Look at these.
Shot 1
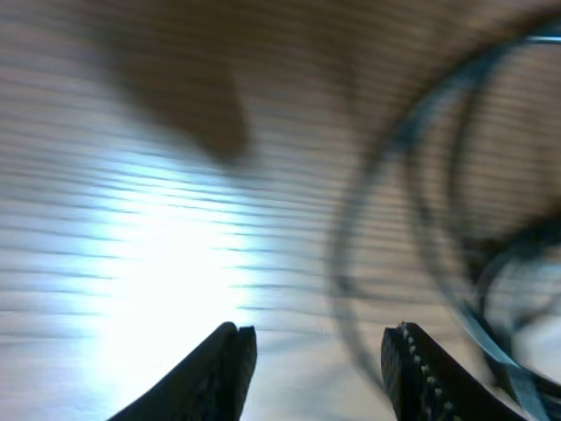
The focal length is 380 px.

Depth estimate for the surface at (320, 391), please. about 18.7 centimeters
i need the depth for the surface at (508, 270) about 17.5 centimeters
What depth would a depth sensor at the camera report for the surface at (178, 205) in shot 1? about 13.2 centimeters
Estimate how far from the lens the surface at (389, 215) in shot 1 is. about 14.9 centimeters
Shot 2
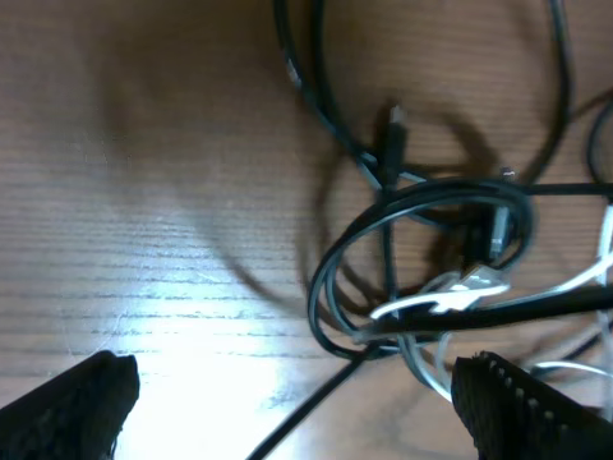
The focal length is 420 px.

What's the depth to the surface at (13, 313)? about 15.3 centimeters
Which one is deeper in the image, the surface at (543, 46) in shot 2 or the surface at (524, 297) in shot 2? the surface at (524, 297) in shot 2
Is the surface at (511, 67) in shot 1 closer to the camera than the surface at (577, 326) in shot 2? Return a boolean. true
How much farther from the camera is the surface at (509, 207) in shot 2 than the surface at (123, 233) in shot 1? 4.3 centimeters
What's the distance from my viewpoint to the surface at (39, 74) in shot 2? about 13.8 centimeters
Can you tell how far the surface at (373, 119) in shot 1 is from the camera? about 13.1 centimeters
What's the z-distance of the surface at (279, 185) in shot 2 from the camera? about 16.9 centimeters
